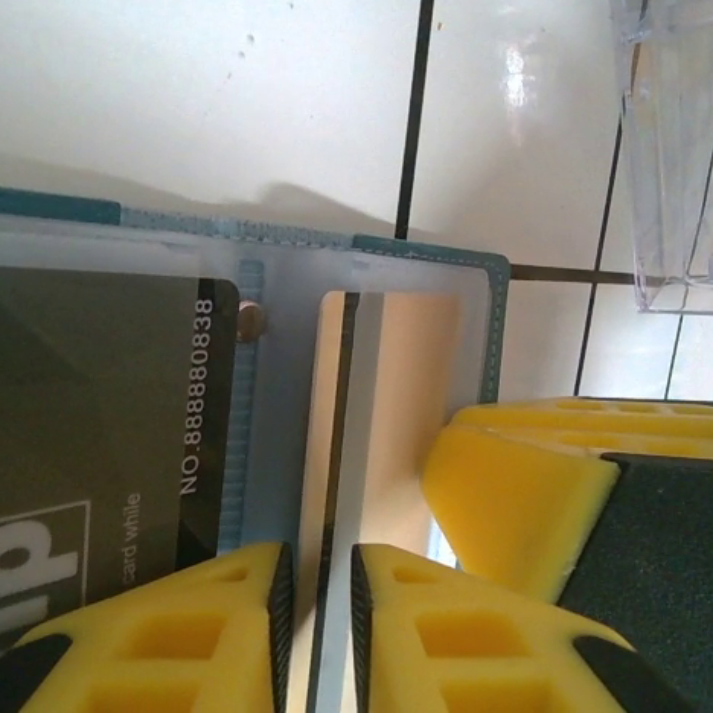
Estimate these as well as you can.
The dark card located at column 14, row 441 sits 50mm from the gripper's fingertips.
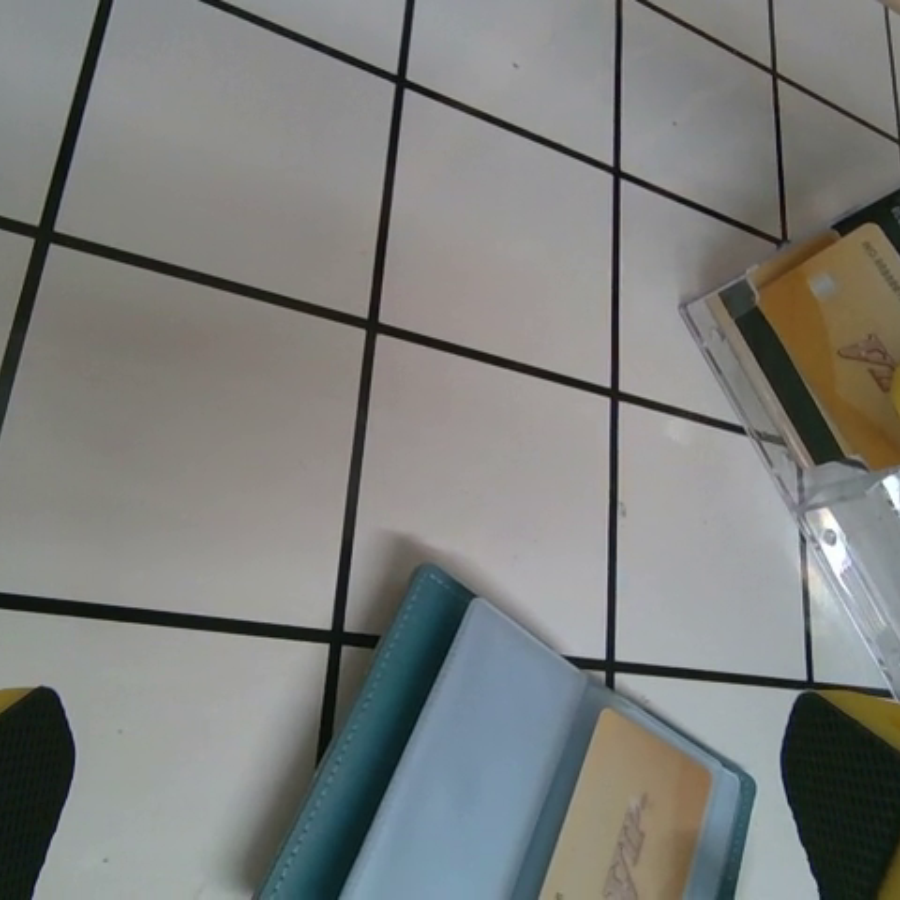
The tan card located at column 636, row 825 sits 174mm from the gripper's fingertips.
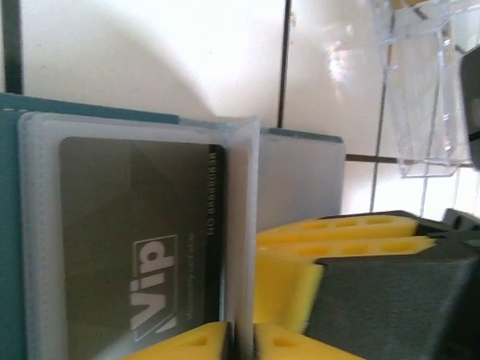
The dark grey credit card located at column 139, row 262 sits 35mm from the gripper's fingertips.
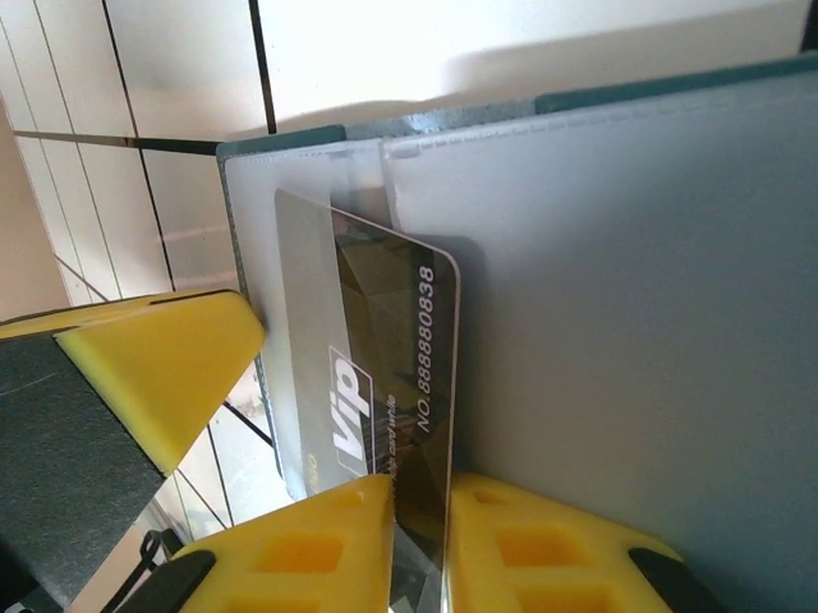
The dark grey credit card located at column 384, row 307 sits 38mm from the gripper's fingertips.
